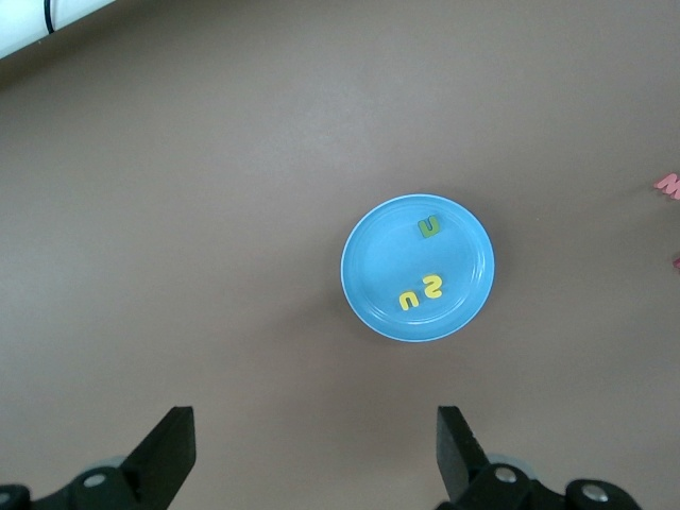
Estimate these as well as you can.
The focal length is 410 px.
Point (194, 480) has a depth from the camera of 63.9 centimetres.
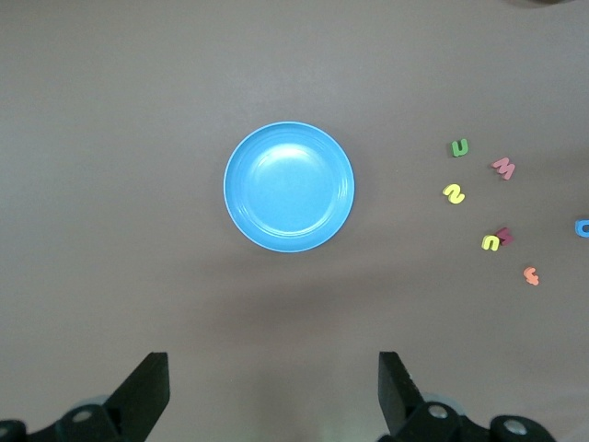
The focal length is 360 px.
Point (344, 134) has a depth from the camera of 54.9 centimetres.
